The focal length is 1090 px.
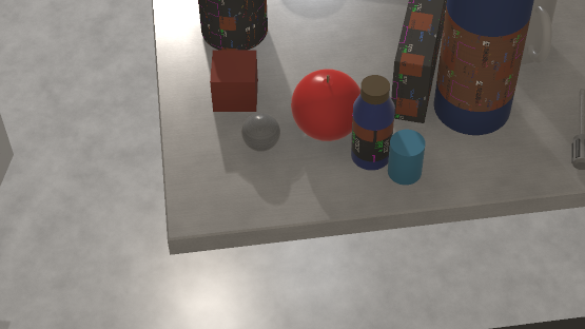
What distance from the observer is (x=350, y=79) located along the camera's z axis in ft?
3.879

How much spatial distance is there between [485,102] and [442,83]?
53 mm

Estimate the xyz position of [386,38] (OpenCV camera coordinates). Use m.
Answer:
(0.114, -0.153, 1.314)

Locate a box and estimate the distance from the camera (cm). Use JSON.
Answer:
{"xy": [421, 38], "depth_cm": 118.2}

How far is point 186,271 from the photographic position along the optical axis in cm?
223.3

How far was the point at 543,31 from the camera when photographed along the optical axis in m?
1.204

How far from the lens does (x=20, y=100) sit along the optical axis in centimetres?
253.4

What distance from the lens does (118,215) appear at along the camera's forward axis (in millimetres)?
2324

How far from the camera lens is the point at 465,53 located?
112.4 cm

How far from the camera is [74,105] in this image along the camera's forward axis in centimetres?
252.1

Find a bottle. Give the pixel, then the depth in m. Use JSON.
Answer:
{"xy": [488, 13], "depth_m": 1.071}

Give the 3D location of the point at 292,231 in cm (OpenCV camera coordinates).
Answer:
(0.0, 7.1, 115.1)

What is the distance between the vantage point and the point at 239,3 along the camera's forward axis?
1.234 meters
